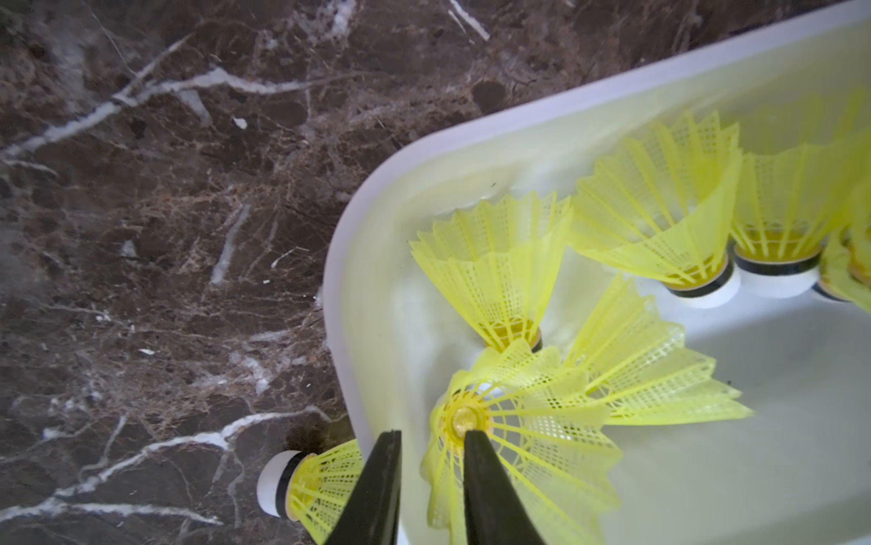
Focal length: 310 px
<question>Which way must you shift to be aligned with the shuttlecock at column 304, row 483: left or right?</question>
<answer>left</answer>
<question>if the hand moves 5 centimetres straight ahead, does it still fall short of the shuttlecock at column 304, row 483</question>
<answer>no</answer>
